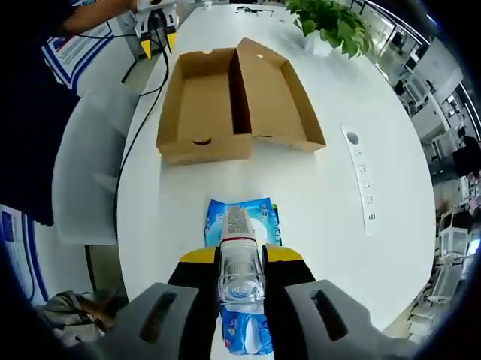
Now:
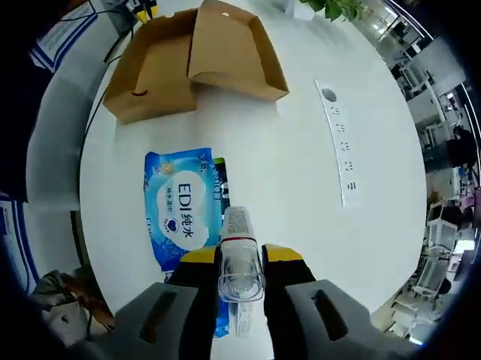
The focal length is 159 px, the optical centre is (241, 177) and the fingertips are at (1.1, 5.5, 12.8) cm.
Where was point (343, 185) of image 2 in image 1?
[366, 216]
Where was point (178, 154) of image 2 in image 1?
[243, 204]
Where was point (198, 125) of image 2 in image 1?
[252, 174]
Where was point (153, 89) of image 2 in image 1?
[216, 139]
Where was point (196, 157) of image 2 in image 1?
[258, 206]
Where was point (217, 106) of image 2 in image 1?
[268, 157]
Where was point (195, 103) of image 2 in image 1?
[248, 152]
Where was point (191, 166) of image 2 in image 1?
[253, 214]
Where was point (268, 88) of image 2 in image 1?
[310, 143]
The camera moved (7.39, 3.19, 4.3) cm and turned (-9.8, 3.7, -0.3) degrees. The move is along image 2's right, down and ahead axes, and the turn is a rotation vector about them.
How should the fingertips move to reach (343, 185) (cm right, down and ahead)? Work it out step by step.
Same point in image 1: (366, 216)
Lens distortion: too large to triangulate
Depth ≈ 26.7 cm
Right of the camera ≈ 20.4 cm
Down from the camera ≈ 1.7 cm
Offset = (right, down, depth) − fingertips = (20.4, 1.7, 26.7) − (1.1, 5.5, 12.8) = (19.3, -3.8, 13.9) cm
Would the fingertips close on that exact spot? no
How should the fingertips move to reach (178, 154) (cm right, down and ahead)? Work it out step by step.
Same point in image 1: (243, 204)
Lens distortion: too large to triangulate
Depth ≈ 20.3 cm
Right of the camera ≈ -8.5 cm
Down from the camera ≈ -3.2 cm
Offset = (right, down, depth) − fingertips = (-8.5, -3.2, 20.3) − (1.1, 5.5, 12.8) = (-9.6, -8.7, 7.5) cm
Would the fingertips close on that exact spot? no
